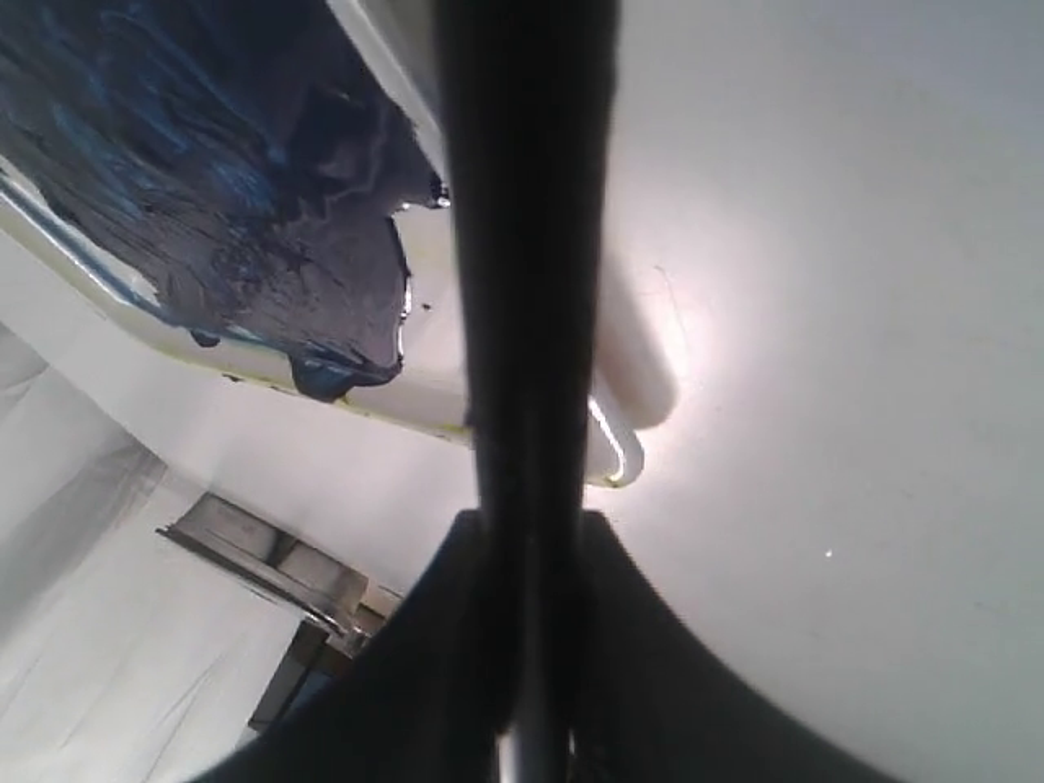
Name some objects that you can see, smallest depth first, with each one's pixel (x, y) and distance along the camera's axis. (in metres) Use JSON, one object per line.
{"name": "dark blue paint", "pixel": [243, 157], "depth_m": 0.181}
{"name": "white paint tray", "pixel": [429, 393], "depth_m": 0.250}
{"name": "clear plastic sheet", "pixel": [126, 658], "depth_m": 1.132}

